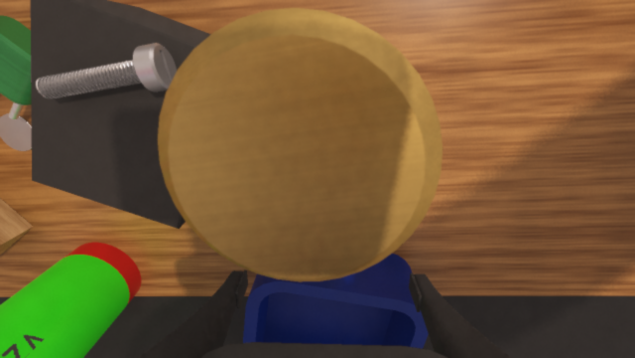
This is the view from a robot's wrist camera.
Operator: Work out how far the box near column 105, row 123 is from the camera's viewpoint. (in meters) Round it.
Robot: 0.13 meters, roughly.
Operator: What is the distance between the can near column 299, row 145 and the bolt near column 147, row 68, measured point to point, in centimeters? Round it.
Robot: 8 centimeters or so.
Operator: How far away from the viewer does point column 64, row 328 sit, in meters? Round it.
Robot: Roughly 0.18 meters.
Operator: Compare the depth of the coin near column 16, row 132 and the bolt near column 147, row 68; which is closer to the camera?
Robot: Going with the bolt.
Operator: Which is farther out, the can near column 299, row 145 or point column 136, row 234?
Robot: The more distant is point column 136, row 234.
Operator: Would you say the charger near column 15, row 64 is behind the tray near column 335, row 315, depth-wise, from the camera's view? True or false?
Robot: False
